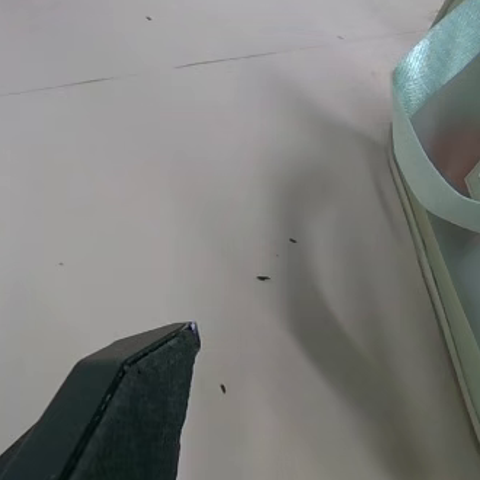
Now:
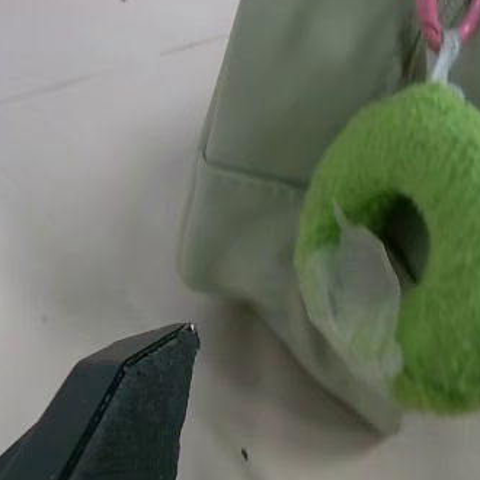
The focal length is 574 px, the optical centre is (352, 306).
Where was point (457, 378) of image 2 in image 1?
moved
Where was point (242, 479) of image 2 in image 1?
[216, 390]
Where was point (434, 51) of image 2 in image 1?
moved
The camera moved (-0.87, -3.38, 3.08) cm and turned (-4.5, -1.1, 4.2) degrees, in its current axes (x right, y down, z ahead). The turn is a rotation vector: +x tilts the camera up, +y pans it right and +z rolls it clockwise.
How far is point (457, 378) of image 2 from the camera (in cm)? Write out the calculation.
Same point in image 1: it moved, so can't triangulate
Depth ≈ 8.8 cm
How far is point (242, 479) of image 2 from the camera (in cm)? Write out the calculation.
Same point in image 1: (216, 390)
Lens distortion: small
Without the rotation = (216, 390) rotated by (4.5, 1.1, -4.2) degrees = (234, 353)
Disparity in y = 353 - 479 = -126 px
Pixels from centre = 353 - 306 = 47 px
Depth = (focal length · move down - pixels from centre · move ahead) / disparity = (574 · (-3.38) - 47 · 3.08) / (-126) = (-1940.12 - 144.76) / (-126) = -2084.88 / (-126) = 16.5 cm
